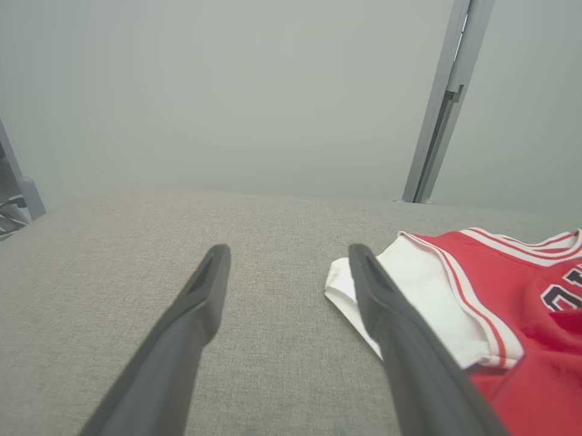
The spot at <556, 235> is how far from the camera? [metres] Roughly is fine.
0.35 metres
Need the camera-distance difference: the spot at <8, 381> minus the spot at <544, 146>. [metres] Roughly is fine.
-0.42 metres
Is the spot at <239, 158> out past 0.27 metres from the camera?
Yes
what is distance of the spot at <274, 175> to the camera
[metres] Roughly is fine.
0.65 metres
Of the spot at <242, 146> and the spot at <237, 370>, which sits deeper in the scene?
The spot at <242, 146>
